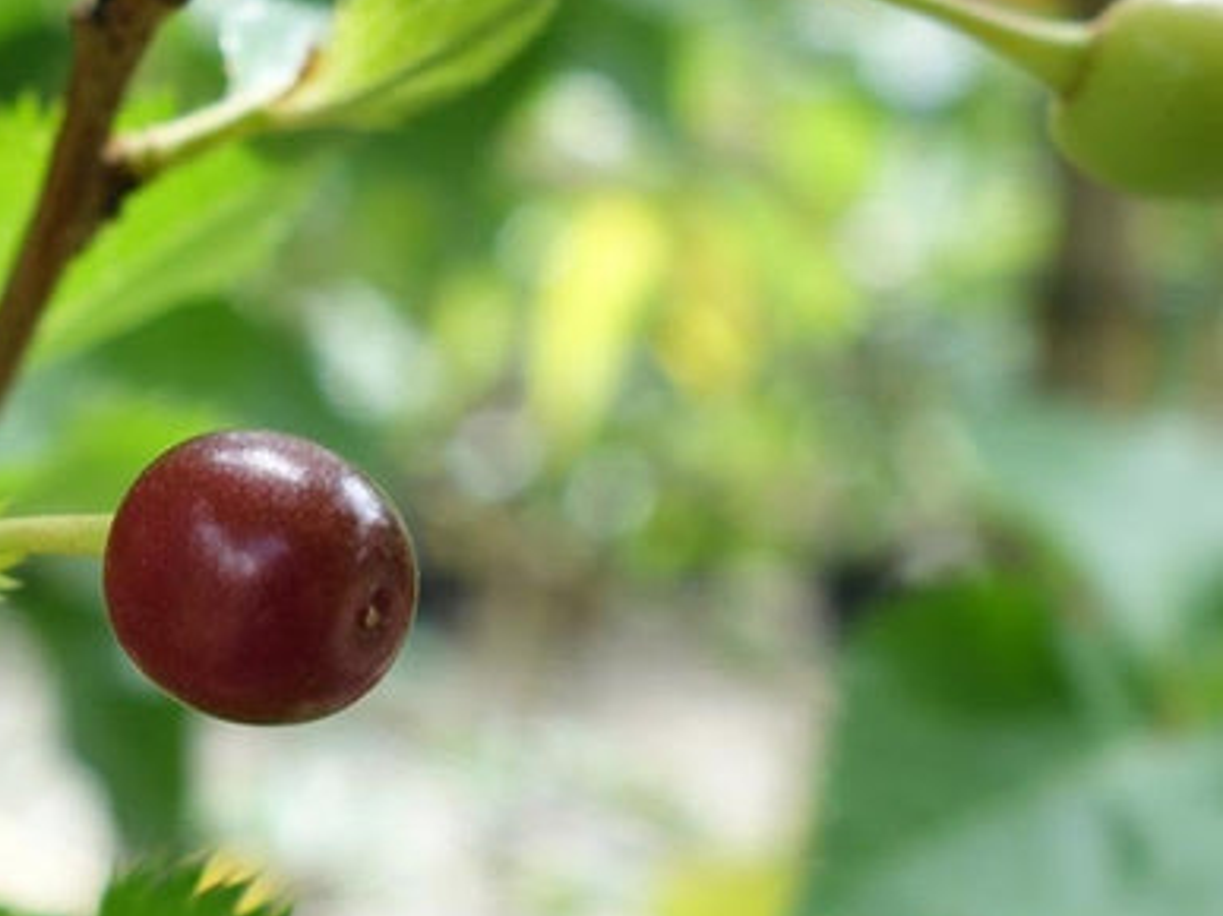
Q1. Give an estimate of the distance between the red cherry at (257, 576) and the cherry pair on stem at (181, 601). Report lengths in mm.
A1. 3

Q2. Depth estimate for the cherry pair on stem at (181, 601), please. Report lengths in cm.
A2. 13.9

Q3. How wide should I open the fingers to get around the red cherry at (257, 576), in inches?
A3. 0.5

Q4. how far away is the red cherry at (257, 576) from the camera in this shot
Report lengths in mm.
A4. 138

